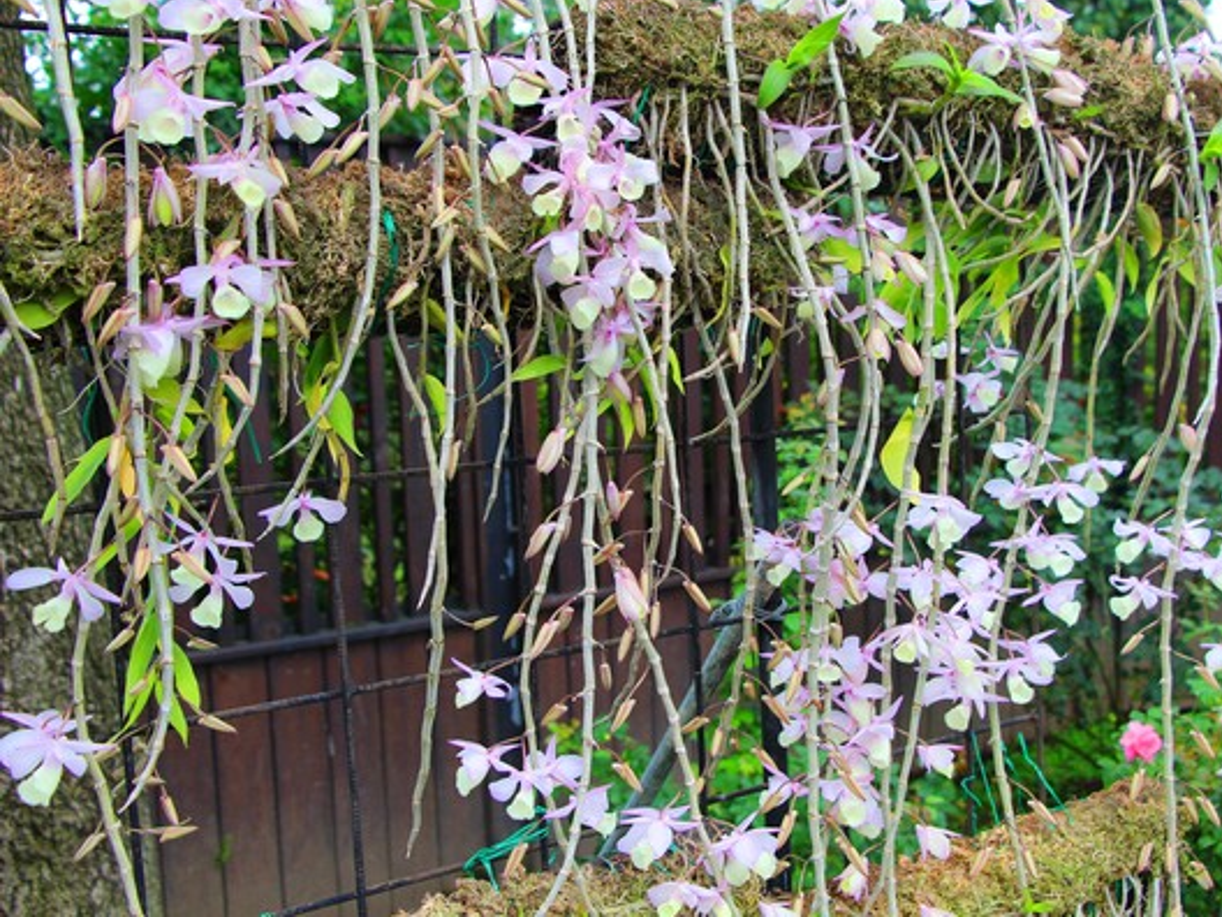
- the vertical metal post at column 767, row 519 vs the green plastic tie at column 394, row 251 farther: The vertical metal post.
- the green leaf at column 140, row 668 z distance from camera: 101 cm.
